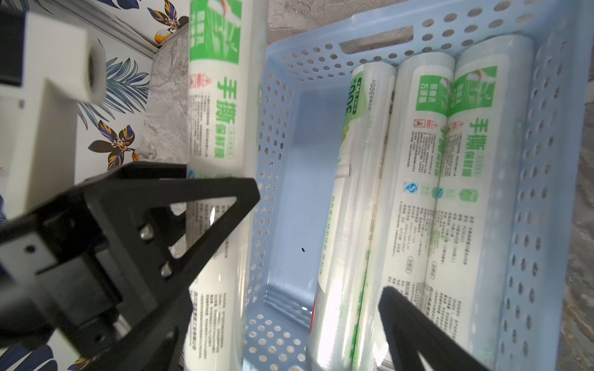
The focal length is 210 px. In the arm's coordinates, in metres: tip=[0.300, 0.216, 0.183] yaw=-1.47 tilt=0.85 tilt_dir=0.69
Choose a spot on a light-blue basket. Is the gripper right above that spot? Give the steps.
Light-blue basket: at (310, 67)
Going straight down, the gripper lands at: (361, 263)
Error right in the image ~ -0.048 m
Error up in the image ~ 0.223 m
Image right, in the arm's axes = (cos(yaw), sin(yaw)) = (cos(-1.47), sin(-1.47)) = (0.101, -0.995)
Image up, in the arm's axes = (-sin(yaw), cos(yaw)) = (0.995, 0.101)
Move = error right * image right + error up * image up = -0.048 * (0.101, -0.995) + 0.223 * (0.995, 0.101) = (0.217, 0.070) m
New position = tip + move = (0.300, 0.216) + (0.217, 0.070) = (0.517, 0.286) m
Length of the move = sqrt(0.217**2 + 0.070**2) = 0.228 m
Lined up (within 0.02 m)? 0.228 >= 0.02, so no
